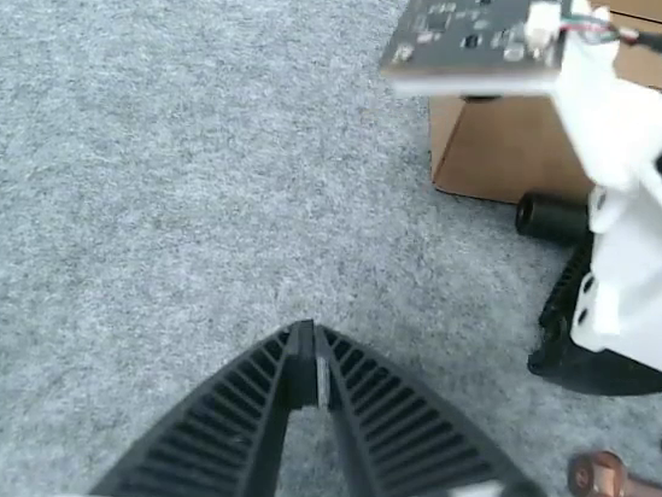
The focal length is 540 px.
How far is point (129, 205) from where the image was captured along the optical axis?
22.0 centimetres

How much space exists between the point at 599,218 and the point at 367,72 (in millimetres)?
182

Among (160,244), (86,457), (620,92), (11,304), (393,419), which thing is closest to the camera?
(393,419)

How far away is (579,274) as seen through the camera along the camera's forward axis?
0.198 m

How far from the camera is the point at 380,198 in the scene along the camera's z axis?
0.791 feet

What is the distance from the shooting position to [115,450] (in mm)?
170

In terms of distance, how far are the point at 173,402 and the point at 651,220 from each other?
0.149 metres

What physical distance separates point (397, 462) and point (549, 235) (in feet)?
0.574

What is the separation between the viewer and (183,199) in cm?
22.6

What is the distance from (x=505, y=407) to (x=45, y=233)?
181 millimetres

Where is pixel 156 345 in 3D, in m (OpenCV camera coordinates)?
(-0.060, 0.033, 0.190)

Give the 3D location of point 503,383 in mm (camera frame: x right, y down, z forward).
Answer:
(63, 49, 199)

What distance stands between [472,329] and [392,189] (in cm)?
7.3

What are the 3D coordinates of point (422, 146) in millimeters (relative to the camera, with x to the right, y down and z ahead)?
(45, -50, 264)

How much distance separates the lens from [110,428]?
17.3 cm

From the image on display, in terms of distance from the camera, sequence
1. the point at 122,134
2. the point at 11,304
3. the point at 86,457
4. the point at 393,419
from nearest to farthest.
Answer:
the point at 393,419 < the point at 86,457 < the point at 11,304 < the point at 122,134

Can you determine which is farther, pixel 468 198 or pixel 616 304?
pixel 468 198

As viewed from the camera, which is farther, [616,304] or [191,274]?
[191,274]

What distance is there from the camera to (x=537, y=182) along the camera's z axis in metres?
0.235

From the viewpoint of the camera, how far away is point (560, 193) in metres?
0.240

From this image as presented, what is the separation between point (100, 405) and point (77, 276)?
0.162 ft

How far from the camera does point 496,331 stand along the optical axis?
211 millimetres

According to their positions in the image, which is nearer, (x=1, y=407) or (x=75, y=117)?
(x=1, y=407)
